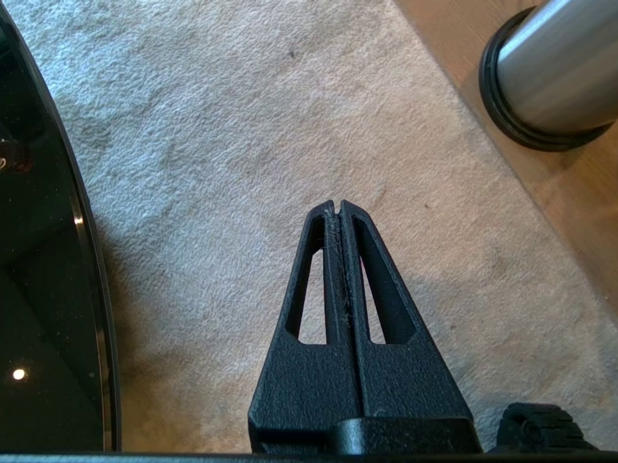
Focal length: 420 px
Question: Where along the depth axis is the spot at pixel <602, 38>, counting from the camera? Use cm.
Answer: Approx. 44.2cm.

Question: Where in the image do you see the metal bin, and how far from the camera (in cm)?
Answer: <584, 71>, 48.7cm

Question: The spot at pixel <172, 98> — depth? Use cm.
Answer: Approx. 64.6cm.

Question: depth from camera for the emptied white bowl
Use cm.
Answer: I don't see any emptied white bowl in this image.

